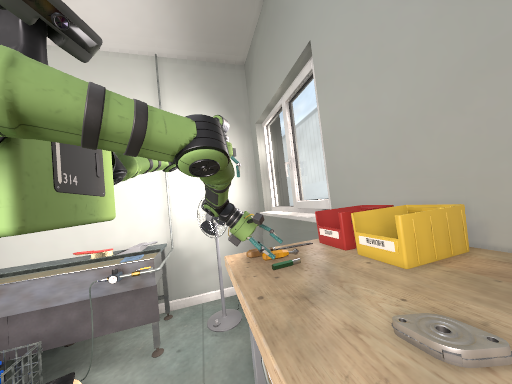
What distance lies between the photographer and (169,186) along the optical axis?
2150 millimetres

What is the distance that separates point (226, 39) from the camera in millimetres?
2089

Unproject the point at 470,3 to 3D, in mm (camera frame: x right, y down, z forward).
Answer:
(558, -491, 491)

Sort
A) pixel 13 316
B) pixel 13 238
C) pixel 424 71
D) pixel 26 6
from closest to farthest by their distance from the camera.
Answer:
1. pixel 26 6
2. pixel 424 71
3. pixel 13 316
4. pixel 13 238

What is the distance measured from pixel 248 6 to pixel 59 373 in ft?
11.024

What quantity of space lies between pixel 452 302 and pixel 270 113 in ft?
6.608

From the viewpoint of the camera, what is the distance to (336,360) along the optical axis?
21.8 centimetres

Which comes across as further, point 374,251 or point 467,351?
point 374,251

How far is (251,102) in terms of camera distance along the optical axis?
2355 mm

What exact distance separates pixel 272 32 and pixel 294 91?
0.602m

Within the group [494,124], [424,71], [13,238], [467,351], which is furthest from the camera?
[13,238]

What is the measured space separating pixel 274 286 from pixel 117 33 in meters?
2.719

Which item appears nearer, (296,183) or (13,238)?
(296,183)

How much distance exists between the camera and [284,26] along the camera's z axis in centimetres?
141.2

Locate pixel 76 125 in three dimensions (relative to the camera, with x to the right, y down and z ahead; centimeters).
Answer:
(-19.6, -7.3, 20.6)

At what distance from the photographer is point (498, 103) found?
46.2 centimetres

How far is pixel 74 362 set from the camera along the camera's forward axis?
146.0cm

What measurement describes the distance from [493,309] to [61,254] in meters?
2.763

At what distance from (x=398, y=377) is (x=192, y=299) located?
92.19 inches

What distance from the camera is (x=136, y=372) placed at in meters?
1.307

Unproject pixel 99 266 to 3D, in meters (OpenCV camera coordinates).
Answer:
(-1.153, 0.549, 1.391)

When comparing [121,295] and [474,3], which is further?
[121,295]

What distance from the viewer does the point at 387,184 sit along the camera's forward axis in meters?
0.752
